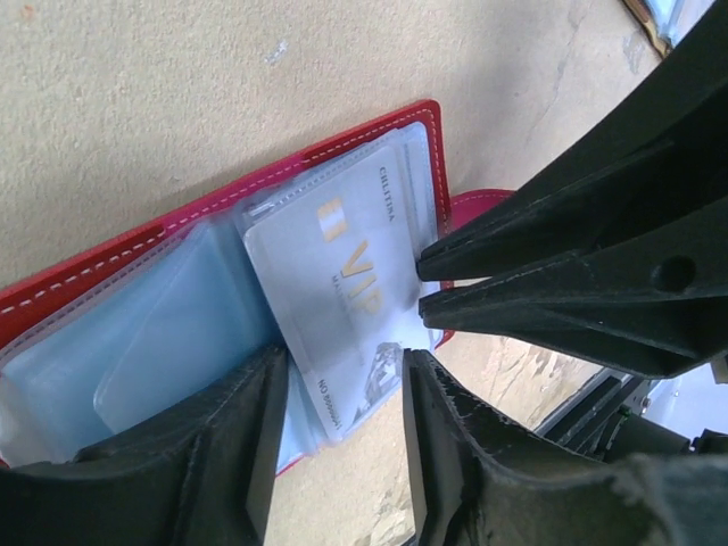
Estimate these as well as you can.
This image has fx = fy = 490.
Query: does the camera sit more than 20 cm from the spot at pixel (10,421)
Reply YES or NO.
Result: NO
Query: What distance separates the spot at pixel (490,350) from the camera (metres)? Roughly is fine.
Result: 0.26 m
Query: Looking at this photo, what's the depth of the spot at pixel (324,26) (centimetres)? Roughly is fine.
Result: 13 cm
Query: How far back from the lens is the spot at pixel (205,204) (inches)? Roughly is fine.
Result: 5 in
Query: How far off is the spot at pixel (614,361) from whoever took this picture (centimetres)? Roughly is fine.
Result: 15 cm
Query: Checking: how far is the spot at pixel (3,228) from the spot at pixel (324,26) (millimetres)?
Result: 91 mm
